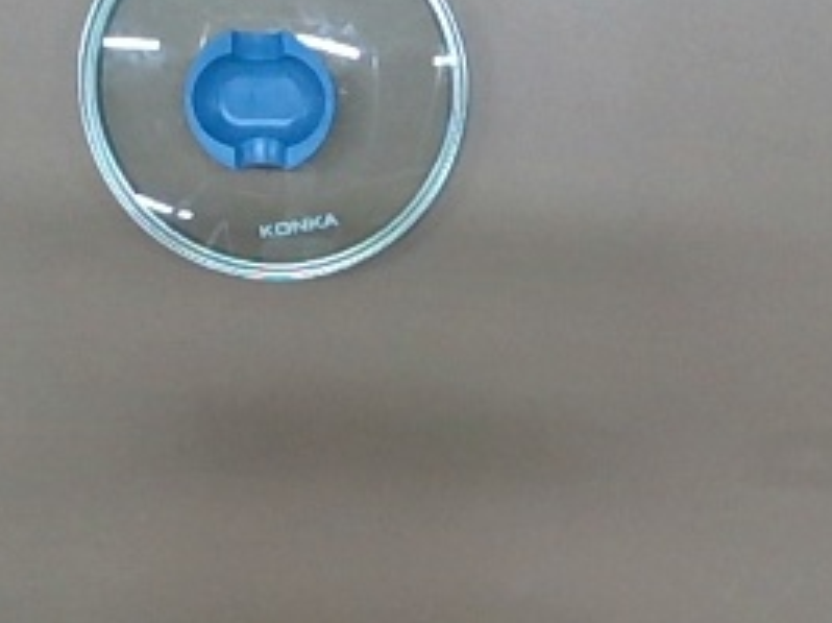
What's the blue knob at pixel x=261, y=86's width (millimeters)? 60 mm
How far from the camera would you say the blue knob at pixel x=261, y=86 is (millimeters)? 488 mm
